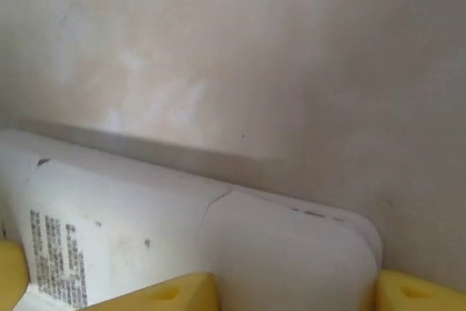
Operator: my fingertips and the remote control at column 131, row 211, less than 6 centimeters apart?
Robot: yes
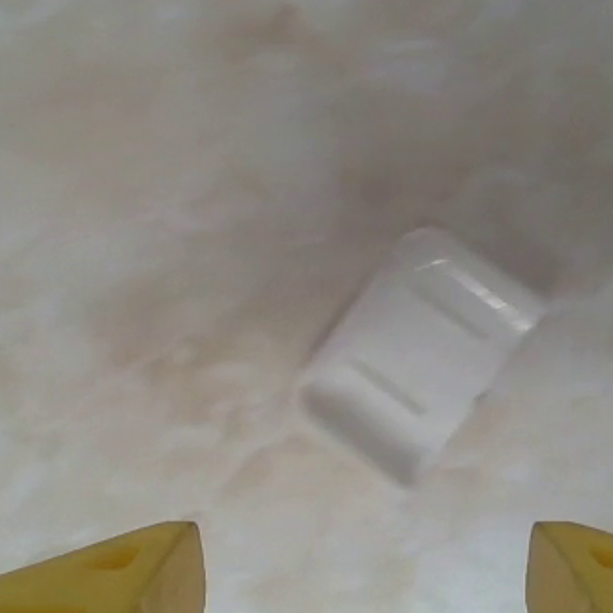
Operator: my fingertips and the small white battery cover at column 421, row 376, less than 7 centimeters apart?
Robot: no
